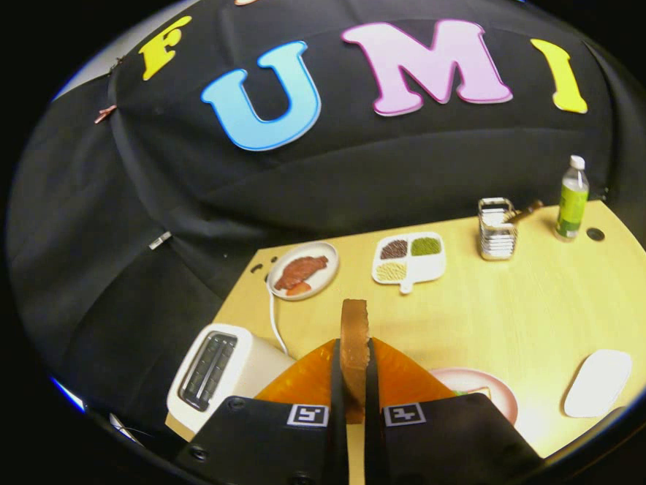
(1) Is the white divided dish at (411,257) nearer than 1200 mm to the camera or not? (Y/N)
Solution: Y
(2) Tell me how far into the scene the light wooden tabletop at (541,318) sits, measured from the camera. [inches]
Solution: 9.8 in
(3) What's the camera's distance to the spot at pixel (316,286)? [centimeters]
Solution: 55.5 cm
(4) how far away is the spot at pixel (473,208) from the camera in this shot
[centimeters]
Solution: 55.4 cm
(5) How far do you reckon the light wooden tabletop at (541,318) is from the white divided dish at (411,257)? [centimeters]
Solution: 30.8 cm
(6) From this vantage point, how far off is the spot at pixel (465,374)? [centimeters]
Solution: 23.4 cm
